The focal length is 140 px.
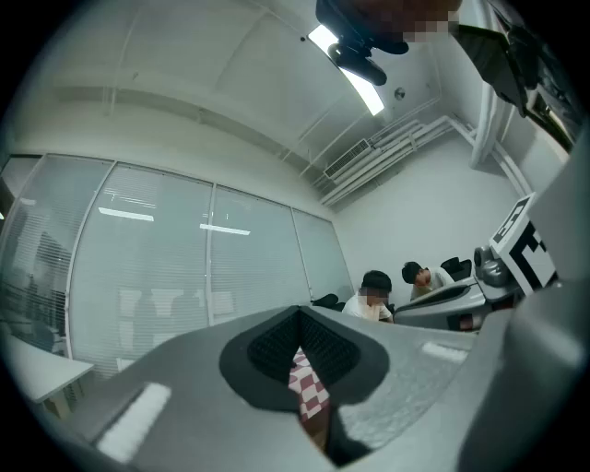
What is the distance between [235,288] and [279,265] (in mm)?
522

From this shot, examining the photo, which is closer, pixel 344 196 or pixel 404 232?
pixel 404 232

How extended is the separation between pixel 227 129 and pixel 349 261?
2984 millimetres

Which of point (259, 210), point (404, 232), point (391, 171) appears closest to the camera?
point (259, 210)

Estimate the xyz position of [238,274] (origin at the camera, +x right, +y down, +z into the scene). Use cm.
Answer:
(-49.7, 31.0, 111.2)

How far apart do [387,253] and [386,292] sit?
1.374 meters

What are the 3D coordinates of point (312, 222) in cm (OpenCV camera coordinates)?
(24.3, -24.2, 219.2)

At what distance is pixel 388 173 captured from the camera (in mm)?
2171

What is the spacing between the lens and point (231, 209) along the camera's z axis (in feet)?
4.353

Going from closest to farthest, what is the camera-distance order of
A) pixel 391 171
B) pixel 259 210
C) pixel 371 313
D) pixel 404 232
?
pixel 371 313 < pixel 259 210 < pixel 404 232 < pixel 391 171

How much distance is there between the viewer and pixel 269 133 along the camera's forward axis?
70.42 inches

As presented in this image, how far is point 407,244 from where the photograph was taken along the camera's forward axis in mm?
1799

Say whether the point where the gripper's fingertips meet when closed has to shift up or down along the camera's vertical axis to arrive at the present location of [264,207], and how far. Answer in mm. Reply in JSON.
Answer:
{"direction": "up", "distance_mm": 417}

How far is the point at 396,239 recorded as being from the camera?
75.70 inches

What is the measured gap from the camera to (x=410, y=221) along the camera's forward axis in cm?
181.0

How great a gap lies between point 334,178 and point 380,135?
3.575 feet

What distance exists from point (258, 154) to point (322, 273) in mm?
2066

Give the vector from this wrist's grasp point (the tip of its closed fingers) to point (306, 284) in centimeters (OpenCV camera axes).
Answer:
(10.5, 48.9, 145.8)

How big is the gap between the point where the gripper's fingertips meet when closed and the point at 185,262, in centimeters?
112.9

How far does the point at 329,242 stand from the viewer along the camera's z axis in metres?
2.286

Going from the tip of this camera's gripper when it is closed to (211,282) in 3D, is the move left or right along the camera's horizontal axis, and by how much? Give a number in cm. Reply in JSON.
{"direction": "left", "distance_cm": 65.7}

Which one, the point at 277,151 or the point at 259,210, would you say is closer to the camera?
the point at 259,210

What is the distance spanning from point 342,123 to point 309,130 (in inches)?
22.42

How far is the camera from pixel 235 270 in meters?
1.108

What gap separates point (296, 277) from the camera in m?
1.517

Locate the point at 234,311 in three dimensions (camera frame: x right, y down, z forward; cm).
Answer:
(-48.3, 57.2, 95.8)

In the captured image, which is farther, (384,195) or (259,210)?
(384,195)
